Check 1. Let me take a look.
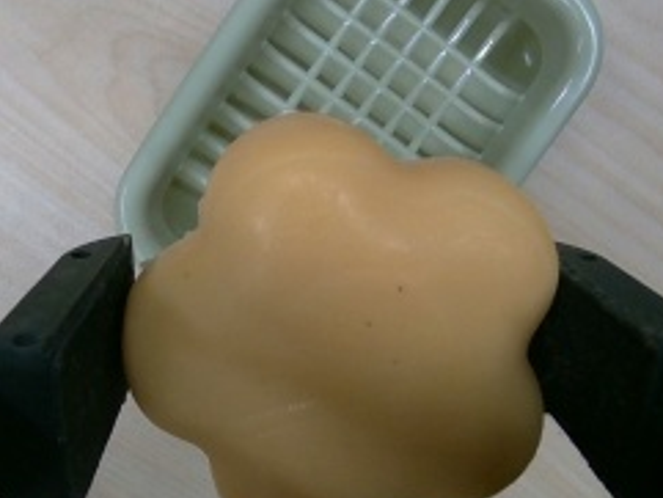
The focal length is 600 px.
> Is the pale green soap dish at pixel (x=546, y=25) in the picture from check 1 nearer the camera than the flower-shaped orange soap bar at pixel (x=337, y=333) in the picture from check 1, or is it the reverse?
the flower-shaped orange soap bar
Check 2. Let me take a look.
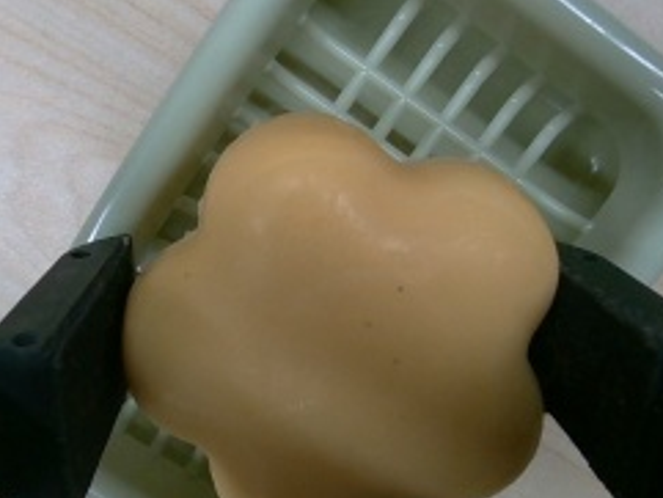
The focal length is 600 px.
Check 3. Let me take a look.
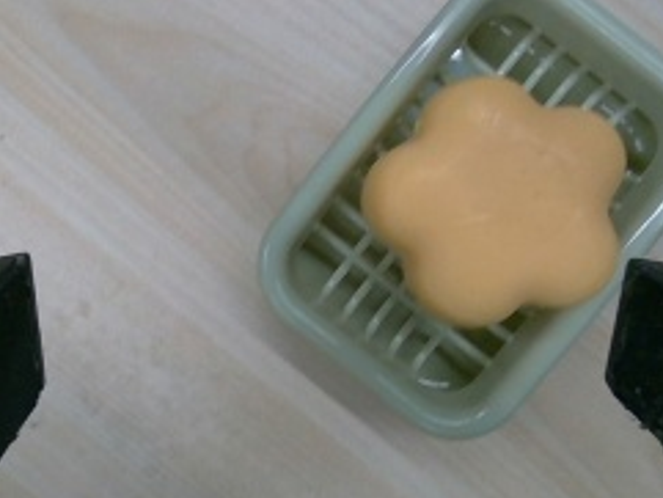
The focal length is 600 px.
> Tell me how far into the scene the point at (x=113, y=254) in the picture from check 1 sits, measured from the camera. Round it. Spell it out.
nine centimetres
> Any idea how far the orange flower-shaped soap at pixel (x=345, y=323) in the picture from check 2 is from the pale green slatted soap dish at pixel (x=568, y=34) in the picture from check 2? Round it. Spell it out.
six centimetres
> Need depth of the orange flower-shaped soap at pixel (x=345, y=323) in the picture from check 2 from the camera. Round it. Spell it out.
eight centimetres
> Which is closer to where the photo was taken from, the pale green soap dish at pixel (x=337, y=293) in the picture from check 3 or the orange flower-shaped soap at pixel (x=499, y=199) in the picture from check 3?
the orange flower-shaped soap
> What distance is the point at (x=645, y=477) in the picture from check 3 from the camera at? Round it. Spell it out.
twenty-one centimetres
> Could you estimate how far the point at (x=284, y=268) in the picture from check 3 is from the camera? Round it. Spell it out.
seventeen centimetres
